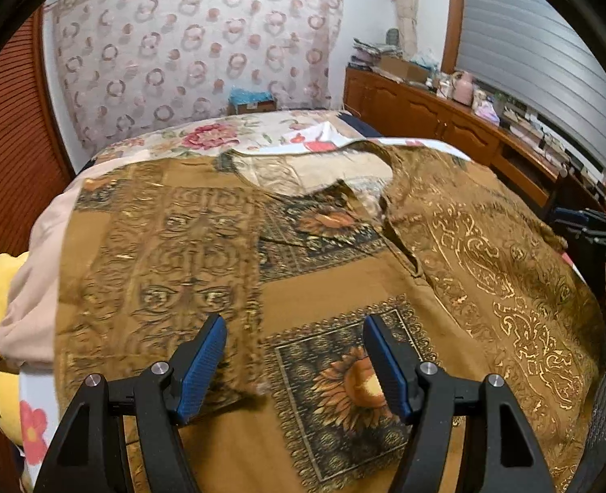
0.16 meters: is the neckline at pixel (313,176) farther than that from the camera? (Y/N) Y
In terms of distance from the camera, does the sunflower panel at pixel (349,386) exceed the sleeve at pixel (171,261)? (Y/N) N
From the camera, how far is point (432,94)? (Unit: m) 1.201 meters
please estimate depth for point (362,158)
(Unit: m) 0.301 meters
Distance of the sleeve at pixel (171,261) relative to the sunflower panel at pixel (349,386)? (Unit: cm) 13.8 centimeters
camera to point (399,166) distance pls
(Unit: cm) 29.5 centimeters
